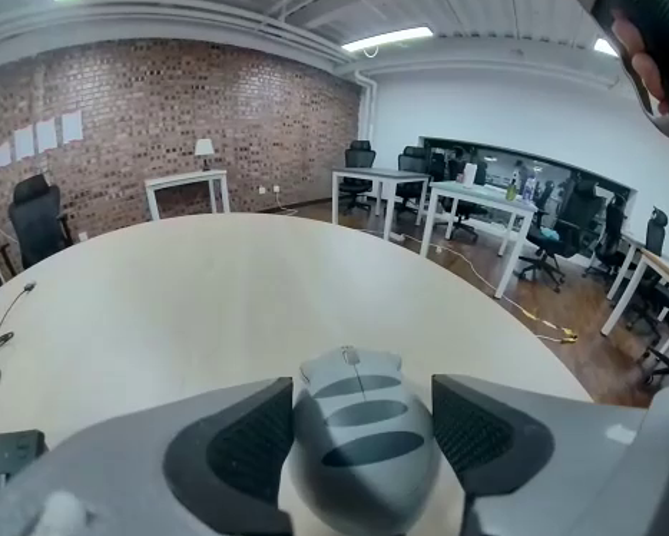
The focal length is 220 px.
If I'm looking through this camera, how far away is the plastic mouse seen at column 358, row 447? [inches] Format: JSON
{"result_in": 2.3}
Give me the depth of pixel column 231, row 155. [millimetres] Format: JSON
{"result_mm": 2532}
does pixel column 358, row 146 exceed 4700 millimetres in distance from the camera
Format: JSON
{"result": false}
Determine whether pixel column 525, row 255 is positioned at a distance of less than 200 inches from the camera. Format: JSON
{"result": true}
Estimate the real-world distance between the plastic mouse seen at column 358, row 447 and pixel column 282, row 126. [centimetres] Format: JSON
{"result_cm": 360.2}
